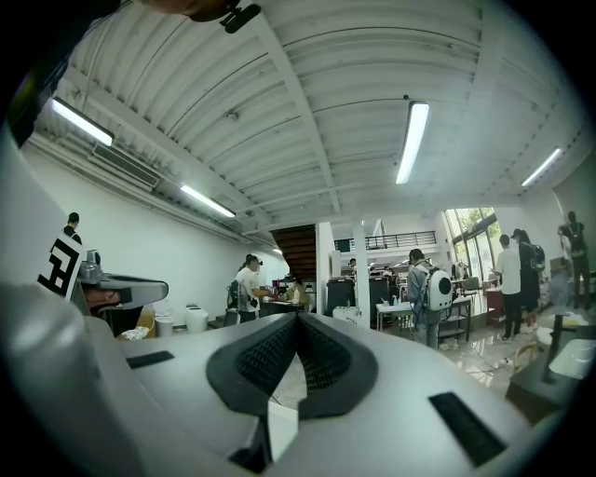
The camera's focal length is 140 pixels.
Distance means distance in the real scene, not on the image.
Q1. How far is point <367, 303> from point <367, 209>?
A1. about 1.84 m

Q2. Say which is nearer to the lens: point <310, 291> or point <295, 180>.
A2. point <295, 180>

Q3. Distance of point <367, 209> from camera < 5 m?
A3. yes

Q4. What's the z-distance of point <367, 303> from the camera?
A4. about 2.25 m

